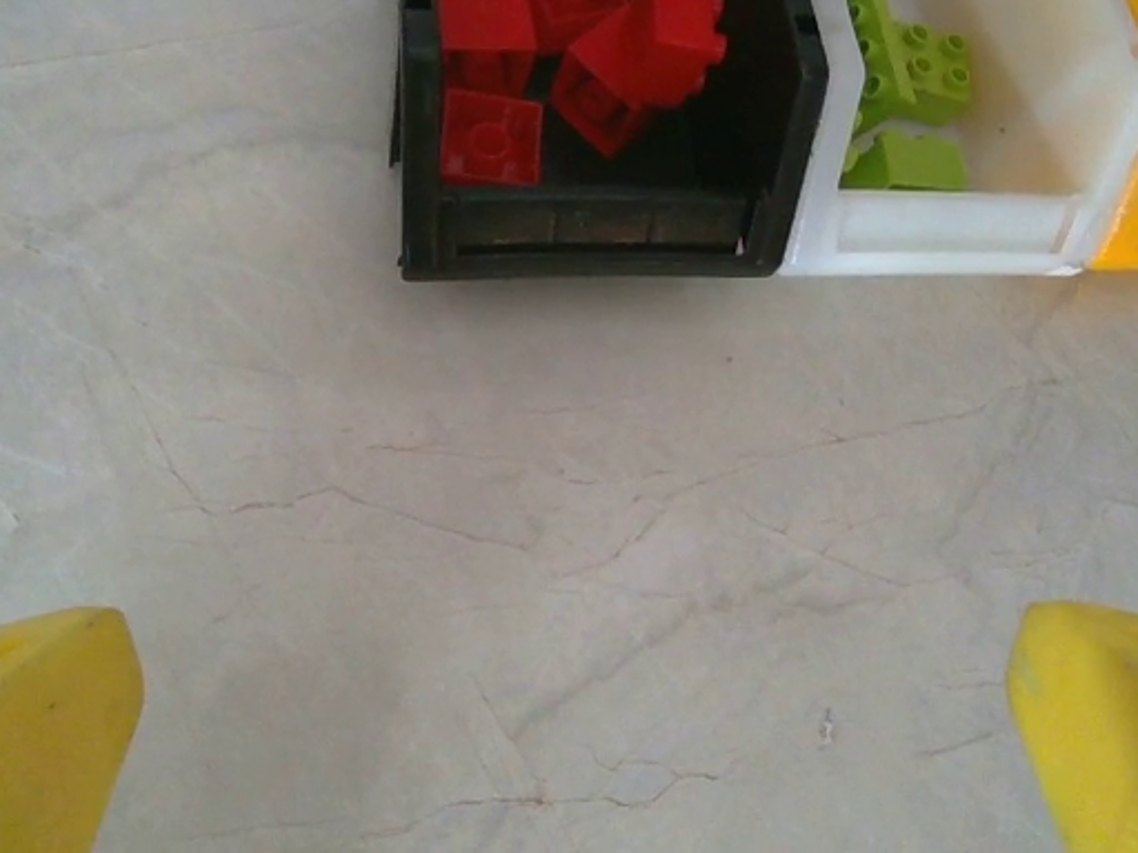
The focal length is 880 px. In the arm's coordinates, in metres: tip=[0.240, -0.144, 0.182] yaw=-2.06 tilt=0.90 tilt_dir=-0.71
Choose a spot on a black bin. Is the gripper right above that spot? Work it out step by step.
Black bin: pixel (699, 198)
Where the gripper would land: (413, 686)
Error right in the picture ≈ 0.072 m
Error up in the picture ≈ 0.136 m
Picture right, in the arm's axes = (cos(yaw), sin(yaw)) = (cos(-2.06), sin(-2.06)) = (-0.470, -0.883)
Picture up, in the arm's axes = (-sin(yaw), cos(yaw)) = (0.883, -0.470)
Move = error right · picture right + error up · picture up = 0.072 · (-0.470, -0.883) + 0.136 · (0.883, -0.470) = (0.086, -0.127) m
Goal = tip + move = (0.240, -0.144) + (0.086, -0.127) = (0.326, -0.271) m
Length of the move = √(0.086² + (-0.127)²) = 0.153 m
Lined up (within 0.02 m)? 0.153 ≥ 0.02, so no
